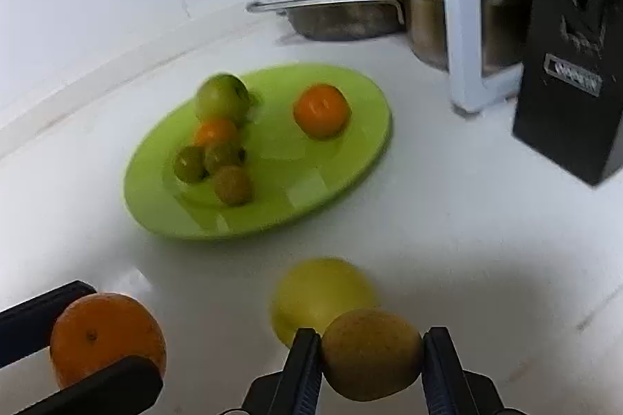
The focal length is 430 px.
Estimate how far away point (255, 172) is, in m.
0.31
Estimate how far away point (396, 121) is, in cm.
33.8
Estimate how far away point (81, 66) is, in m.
0.47
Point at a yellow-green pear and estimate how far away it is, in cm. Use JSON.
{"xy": [320, 293], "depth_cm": 18.0}
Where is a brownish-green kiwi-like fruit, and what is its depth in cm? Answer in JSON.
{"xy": [373, 362], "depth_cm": 10.7}
